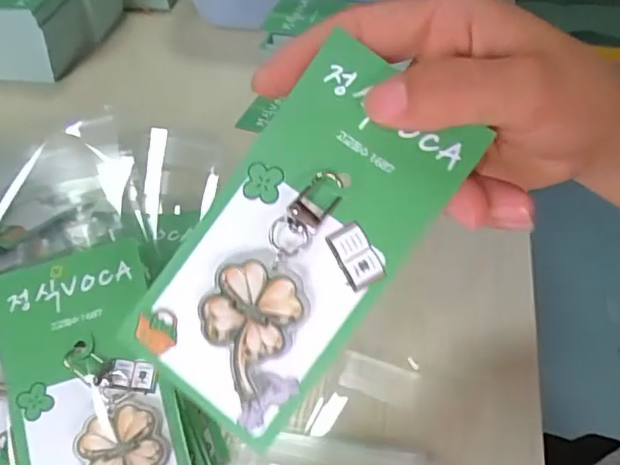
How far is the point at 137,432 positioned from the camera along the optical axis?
0.233 m

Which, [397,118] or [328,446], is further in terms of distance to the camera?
[328,446]

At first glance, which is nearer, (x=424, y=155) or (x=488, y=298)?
(x=424, y=155)

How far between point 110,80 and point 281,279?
14.72 inches

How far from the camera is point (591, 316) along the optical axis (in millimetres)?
1177

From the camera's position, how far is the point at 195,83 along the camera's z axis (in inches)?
20.04

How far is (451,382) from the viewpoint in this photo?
279 mm

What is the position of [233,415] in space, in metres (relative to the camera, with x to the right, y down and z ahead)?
(-0.025, 0.060, 0.190)

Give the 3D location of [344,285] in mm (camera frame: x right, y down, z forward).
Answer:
(11, 17, 192)

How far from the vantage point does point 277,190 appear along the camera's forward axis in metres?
0.200

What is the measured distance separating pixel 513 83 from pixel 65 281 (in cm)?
19.8

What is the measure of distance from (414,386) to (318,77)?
0.516ft

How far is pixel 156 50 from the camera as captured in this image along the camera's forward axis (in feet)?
1.664

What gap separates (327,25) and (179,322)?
11.1cm

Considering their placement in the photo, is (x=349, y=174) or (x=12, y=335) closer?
(x=349, y=174)

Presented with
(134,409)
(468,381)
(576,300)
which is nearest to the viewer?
(134,409)

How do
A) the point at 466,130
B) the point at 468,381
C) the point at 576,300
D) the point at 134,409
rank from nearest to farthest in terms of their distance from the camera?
the point at 466,130 < the point at 134,409 < the point at 468,381 < the point at 576,300

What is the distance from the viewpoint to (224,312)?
7.61 inches

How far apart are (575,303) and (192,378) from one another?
1.158 meters

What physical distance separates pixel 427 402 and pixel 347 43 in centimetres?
16.8

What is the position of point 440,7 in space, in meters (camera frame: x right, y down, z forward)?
(0.044, -0.075, 0.195)

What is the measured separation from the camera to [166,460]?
0.765 feet

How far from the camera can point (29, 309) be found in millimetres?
253
